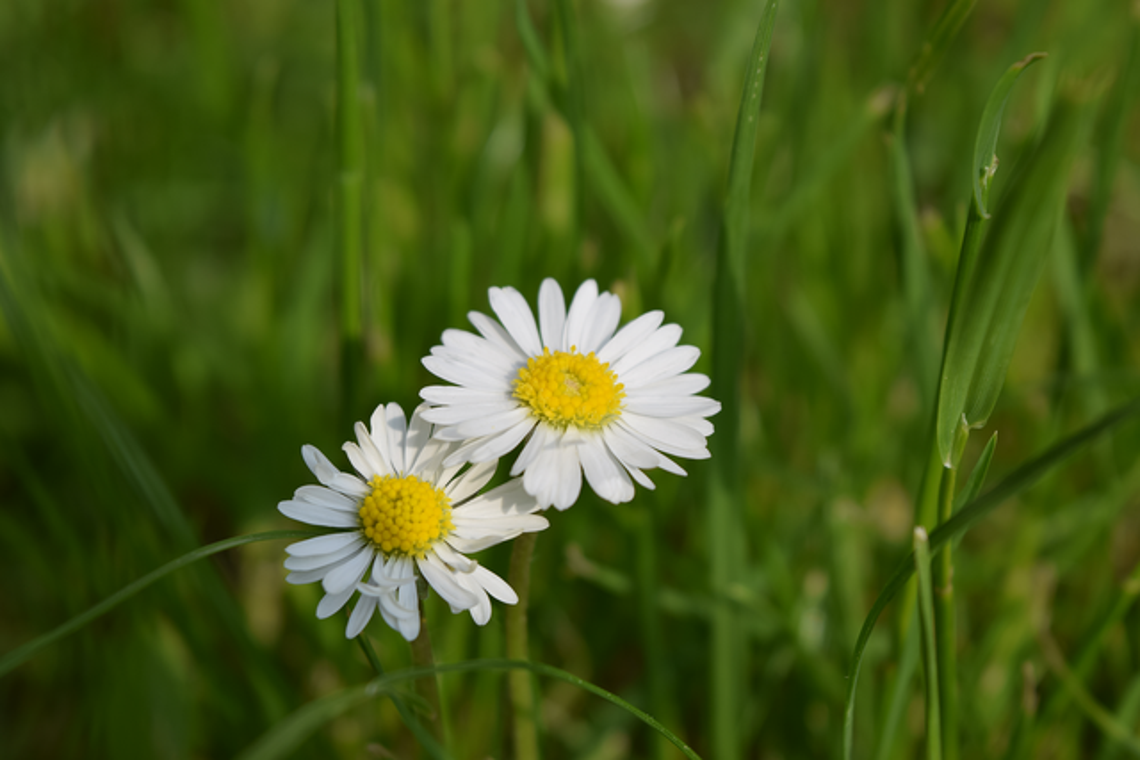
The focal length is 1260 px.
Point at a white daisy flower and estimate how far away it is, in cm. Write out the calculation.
Location: (570, 394)
Opposite edges: (424, 365), (716, 412)
Size in pixels = sqrt((716 - 424)**2 + (412 - 365)**2) = 296 px
Actual size ~ 2.3 cm
Distance from the camera = focal length * actual size / size in pixels = 1260 * 2.3 / 296 = 9.8 cm
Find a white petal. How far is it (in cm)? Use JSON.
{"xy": [467, 412], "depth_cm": 9.3}
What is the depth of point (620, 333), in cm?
10.3
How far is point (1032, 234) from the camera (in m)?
0.09
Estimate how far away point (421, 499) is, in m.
0.09
